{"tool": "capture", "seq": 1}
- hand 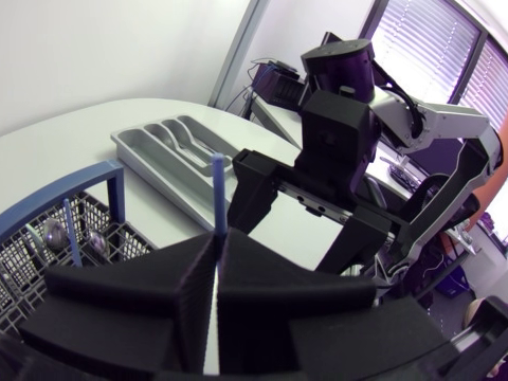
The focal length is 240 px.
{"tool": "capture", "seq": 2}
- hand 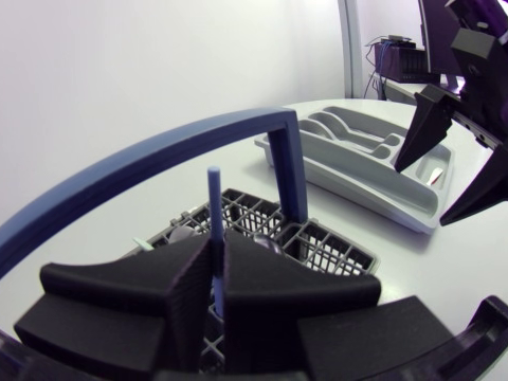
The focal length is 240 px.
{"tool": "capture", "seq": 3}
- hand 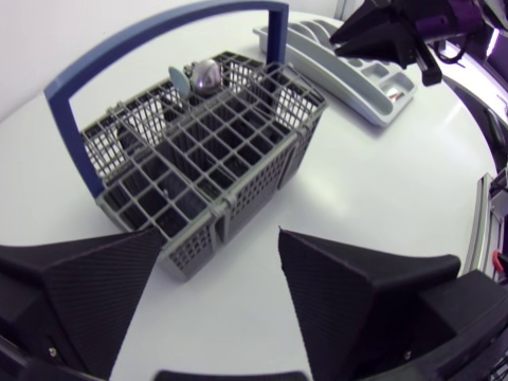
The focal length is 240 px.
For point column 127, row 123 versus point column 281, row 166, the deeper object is point column 281, row 166.
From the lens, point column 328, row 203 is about 31 cm away.
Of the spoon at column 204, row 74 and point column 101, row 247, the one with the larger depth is the spoon at column 204, row 74.
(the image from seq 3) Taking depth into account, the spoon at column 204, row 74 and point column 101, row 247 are 19 cm apart.
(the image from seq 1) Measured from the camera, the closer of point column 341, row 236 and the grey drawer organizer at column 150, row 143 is point column 341, row 236.
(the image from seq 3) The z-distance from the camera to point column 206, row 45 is 50 cm.
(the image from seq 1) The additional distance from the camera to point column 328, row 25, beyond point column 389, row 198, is 37 cm.
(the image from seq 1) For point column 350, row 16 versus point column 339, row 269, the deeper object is point column 350, row 16.
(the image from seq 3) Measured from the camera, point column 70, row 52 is 38 cm away.
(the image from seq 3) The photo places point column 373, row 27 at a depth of 19 cm.
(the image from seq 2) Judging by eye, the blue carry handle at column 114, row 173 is 7 cm from the camera.
